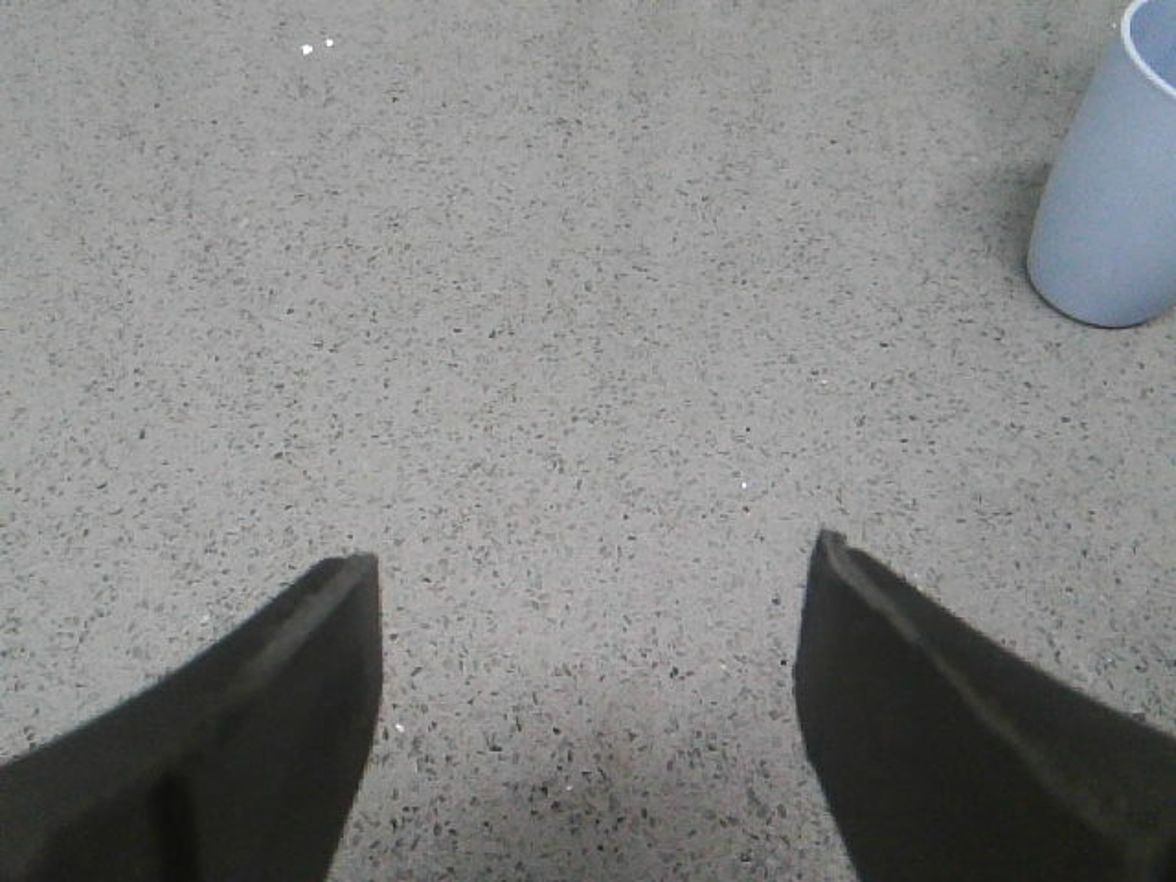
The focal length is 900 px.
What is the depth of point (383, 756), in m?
0.256
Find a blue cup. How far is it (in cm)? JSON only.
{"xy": [1105, 228], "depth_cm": 31.7}
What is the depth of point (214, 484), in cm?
30.4
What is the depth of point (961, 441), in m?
0.323
